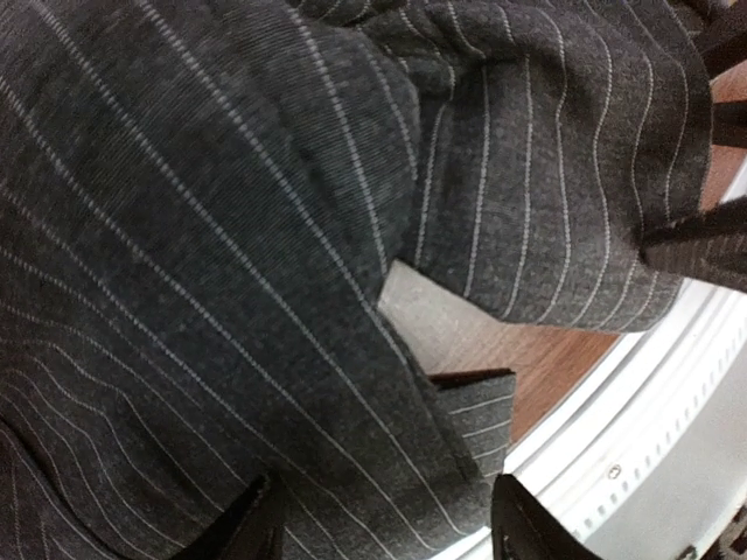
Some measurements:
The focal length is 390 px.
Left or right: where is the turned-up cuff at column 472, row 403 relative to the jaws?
I'm going with right.
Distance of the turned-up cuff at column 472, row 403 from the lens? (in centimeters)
Looks like 14.0 cm.
